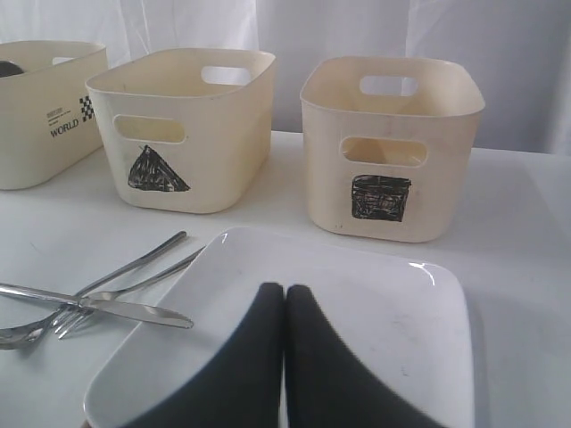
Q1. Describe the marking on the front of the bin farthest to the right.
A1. It has a dark, roughly rectangular printed design with light detail in it.

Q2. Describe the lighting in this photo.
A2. Bright, soft and fairly even

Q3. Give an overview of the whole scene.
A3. A white plate with rounded corners sits on a pale surface, with metal cutlery at its left. Three cream bins with cut-out handles stand behind it, and dark gripper fingers reach in from the bottom edge.

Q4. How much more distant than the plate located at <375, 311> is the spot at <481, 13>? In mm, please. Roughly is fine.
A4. 225 millimetres

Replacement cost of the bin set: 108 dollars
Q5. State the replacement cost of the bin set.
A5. 108 dollars

